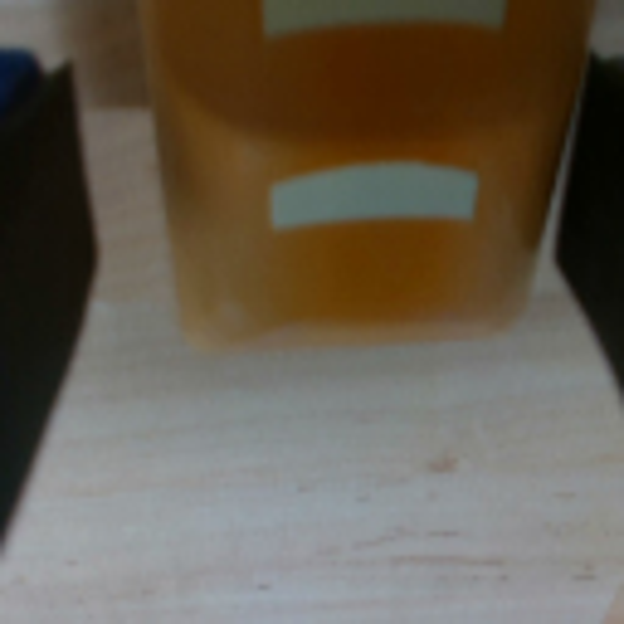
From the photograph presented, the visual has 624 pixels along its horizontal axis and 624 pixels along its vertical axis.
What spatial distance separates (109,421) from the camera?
112 millimetres

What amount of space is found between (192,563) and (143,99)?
3.14 inches

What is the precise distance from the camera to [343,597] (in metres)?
0.144

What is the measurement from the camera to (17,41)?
0.267ft

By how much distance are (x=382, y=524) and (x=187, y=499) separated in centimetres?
4.2

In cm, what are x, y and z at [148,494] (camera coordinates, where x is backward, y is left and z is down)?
(-12.2, 3.3, 2.8)

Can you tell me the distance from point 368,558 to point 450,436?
33mm

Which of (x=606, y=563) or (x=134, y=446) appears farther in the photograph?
(x=606, y=563)

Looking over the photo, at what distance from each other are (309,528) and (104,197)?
0.227 feet

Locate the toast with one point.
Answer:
(368, 173)

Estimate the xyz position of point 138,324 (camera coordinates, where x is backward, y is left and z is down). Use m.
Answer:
(-0.102, 0.030, 0.002)

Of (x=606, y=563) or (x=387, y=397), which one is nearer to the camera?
(x=387, y=397)

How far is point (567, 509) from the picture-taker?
0.134m

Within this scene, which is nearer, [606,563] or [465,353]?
[465,353]

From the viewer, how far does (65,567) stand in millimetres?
131

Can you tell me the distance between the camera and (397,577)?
0.465 ft

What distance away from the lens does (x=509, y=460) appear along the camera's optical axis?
0.410 ft

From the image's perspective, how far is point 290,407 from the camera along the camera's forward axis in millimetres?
113
